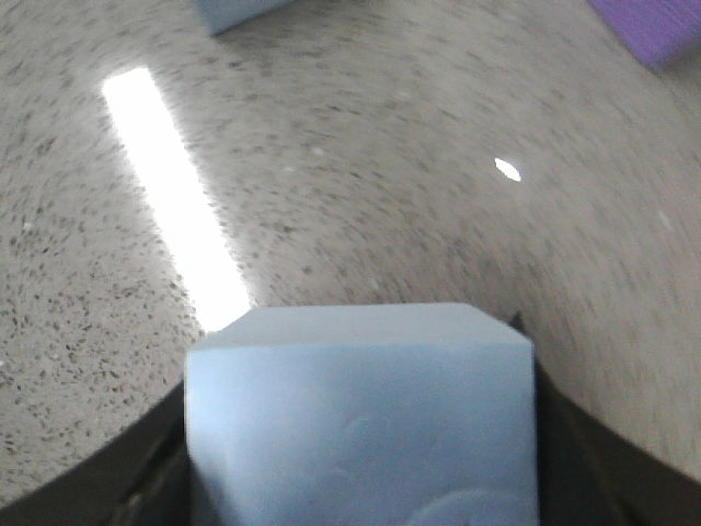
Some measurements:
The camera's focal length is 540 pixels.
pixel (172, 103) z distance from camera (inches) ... 8.5
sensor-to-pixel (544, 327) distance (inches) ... 8.8
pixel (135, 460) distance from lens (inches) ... 3.0
